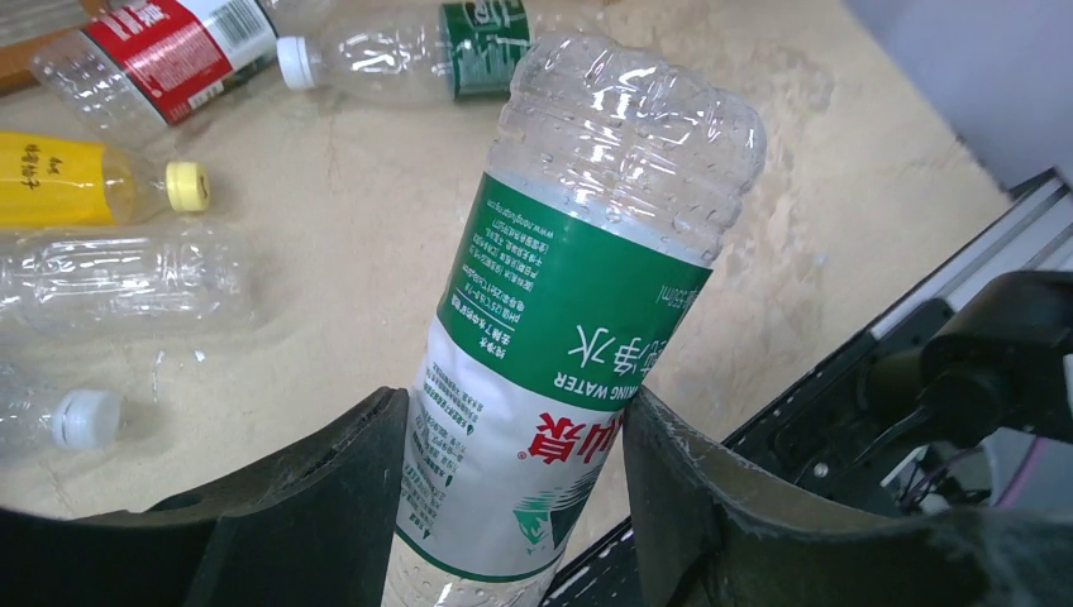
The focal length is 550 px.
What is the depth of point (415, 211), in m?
0.381
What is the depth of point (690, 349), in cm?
39.0
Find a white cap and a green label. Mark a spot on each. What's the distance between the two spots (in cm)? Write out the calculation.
White cap: at (87, 411), depth ≈ 27.4 cm
Green label: at (564, 304), depth ≈ 11.0 cm
Gap across the image ≈ 24.2 cm
Depth gap = 27.4 - 11.0 = 16.4 cm
Total distance = √(gap across the image² + depth gap²) = √(24.2² + 16.4²) = 29.2 cm
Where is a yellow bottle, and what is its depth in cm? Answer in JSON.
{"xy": [72, 182], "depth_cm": 29.9}
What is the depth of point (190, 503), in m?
0.071
